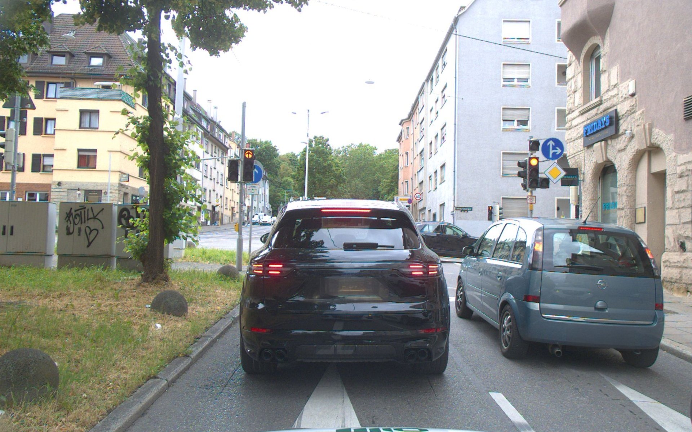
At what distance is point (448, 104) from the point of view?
4012 cm

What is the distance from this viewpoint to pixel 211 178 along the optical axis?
253 feet

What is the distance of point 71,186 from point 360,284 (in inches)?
1843

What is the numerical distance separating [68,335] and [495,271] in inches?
196

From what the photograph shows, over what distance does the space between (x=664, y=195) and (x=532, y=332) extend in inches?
357

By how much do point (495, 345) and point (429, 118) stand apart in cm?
4333

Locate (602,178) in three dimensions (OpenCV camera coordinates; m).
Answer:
(7.02, -0.91, 16.27)

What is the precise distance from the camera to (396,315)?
4.89 meters

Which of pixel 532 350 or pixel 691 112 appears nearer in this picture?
pixel 532 350

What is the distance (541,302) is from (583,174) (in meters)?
12.1

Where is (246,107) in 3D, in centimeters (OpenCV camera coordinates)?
(-283, -271, 1565)

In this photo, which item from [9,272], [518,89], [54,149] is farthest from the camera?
[54,149]

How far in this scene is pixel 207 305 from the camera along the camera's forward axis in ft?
28.9

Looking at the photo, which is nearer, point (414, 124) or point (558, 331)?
point (558, 331)

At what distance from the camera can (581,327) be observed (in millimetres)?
6063

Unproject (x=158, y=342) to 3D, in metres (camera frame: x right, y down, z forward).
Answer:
(-2.08, 1.34, 6.27)

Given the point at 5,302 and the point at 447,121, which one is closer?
the point at 5,302

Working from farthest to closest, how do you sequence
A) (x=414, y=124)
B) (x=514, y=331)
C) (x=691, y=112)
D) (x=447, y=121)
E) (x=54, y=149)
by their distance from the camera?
(x=414, y=124) > (x=54, y=149) > (x=447, y=121) > (x=691, y=112) > (x=514, y=331)

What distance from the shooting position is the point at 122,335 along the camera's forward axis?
6.20m

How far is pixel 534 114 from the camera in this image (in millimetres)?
36462

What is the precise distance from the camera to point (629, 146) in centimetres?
1428

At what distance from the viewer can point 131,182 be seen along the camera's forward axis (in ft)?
160

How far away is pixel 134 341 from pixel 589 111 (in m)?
14.4
